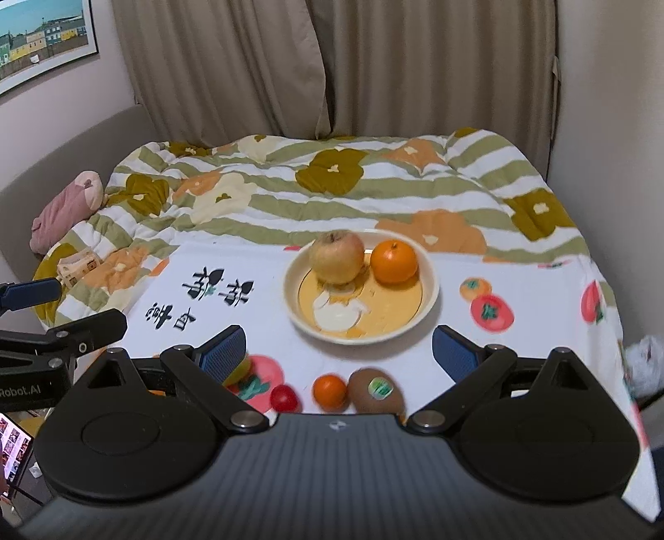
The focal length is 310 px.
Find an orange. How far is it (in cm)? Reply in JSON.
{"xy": [393, 257], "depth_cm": 38.3}
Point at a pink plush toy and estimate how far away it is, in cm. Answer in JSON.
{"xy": [81, 197], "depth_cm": 86.3}
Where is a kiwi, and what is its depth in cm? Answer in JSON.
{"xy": [374, 392], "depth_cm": 26.1}
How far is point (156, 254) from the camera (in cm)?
88.1
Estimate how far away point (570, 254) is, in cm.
57.6
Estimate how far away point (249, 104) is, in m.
1.32
